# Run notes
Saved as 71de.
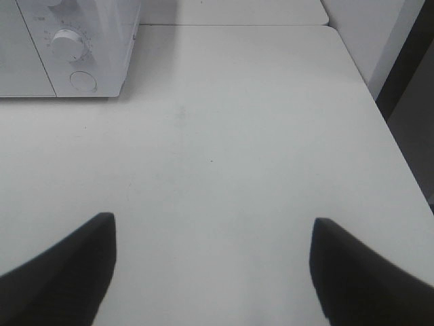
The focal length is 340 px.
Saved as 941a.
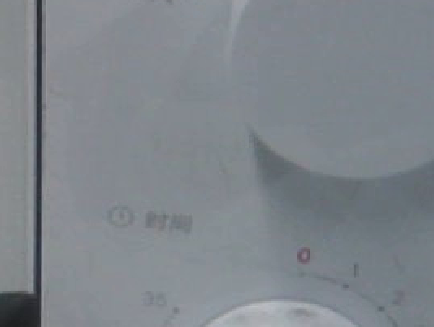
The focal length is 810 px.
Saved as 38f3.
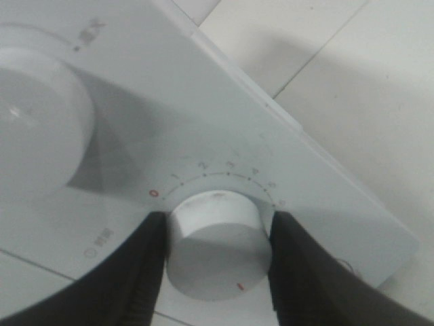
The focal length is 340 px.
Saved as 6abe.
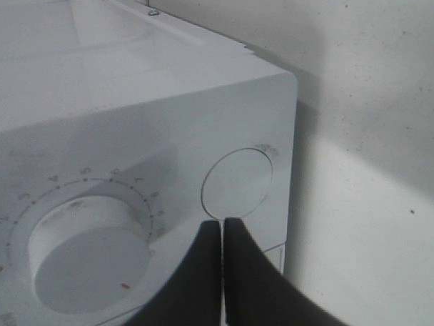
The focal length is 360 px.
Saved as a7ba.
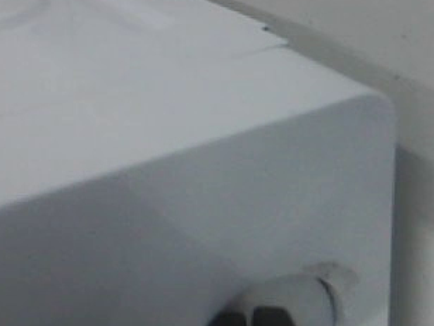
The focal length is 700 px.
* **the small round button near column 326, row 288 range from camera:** 12.8 centimetres
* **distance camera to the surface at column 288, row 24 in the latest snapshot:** 17.7 centimetres
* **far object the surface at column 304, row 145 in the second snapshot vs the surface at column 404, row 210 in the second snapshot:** the surface at column 404, row 210 in the second snapshot
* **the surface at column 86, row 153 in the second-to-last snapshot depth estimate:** 11.2 centimetres
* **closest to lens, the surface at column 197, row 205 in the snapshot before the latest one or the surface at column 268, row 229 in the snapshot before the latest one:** the surface at column 197, row 205 in the snapshot before the latest one
